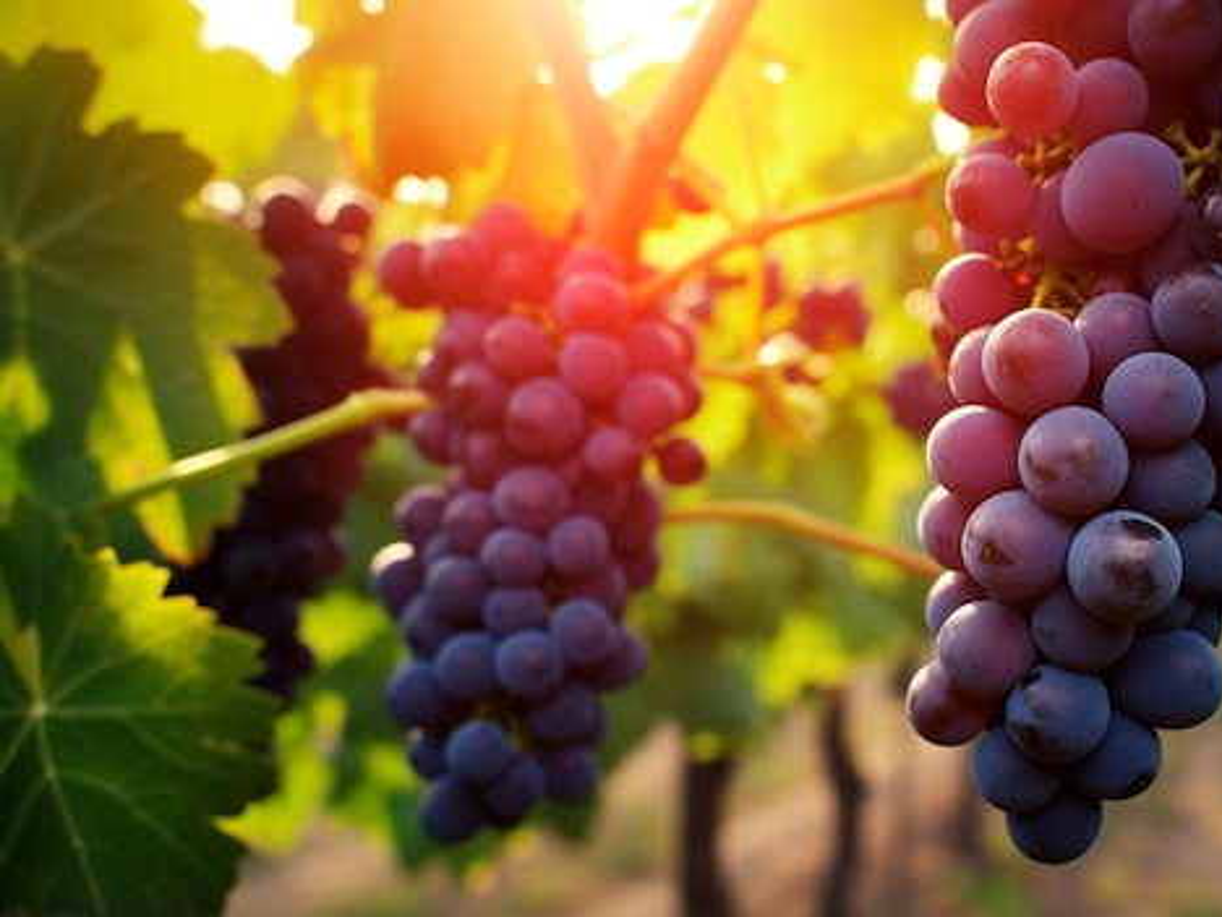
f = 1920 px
Input: Taking 60 centimetres as the threshold, is the single grape at (1124, 192) beyond it from the camera? Answer yes or no.
Output: no
Input: What is the Euclidean distance between the single grape at (1124, 192) and point (1006, 677)? (Unit: cm)
Output: 7.9 centimetres
Input: Say the depth of the vine stem at (272, 442). (Unit: cm)
Output: 39.4 centimetres
Input: Distance of the dark blue grape at (1168, 680) from the lens? (Unit: cm)
Output: 30.5 centimetres
Input: the depth at point (1126, 719)? (Unit: cm)
Output: 30.7 centimetres
Input: How far back from the lens is point (1158, 257)? (Unit: cm)
Output: 31.1 centimetres
Input: Depth estimate for point (1006, 677), please. (Unit: cm)
Output: 30.3 centimetres
Input: What depth does the camera see point (95, 722) at? (Unit: cm)
Output: 38.0 centimetres
